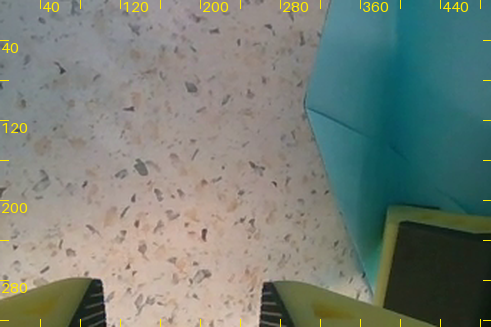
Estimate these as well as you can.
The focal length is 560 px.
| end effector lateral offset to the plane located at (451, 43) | 8.9 cm to the right |
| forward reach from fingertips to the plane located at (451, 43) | 10.9 cm |
